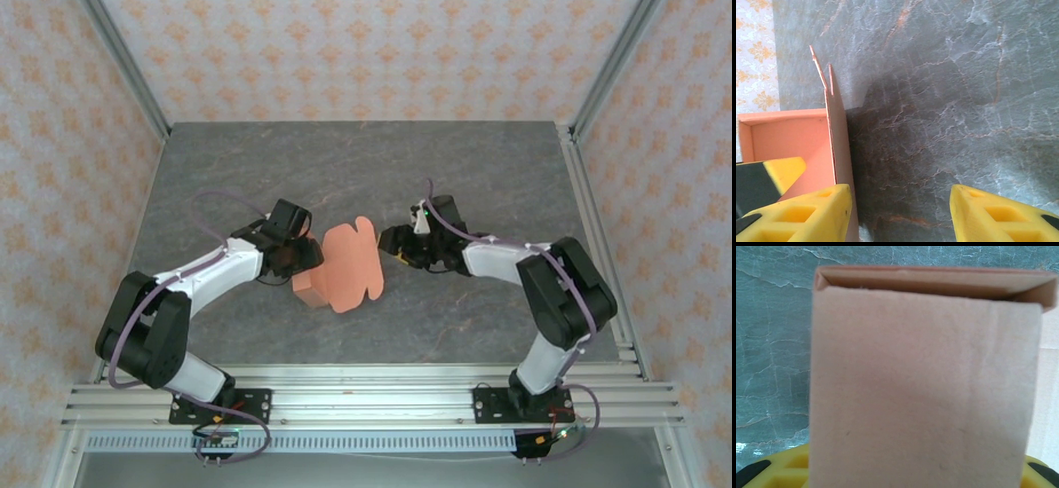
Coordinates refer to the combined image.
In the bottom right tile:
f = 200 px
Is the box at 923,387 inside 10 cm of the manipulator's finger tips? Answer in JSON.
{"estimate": true}
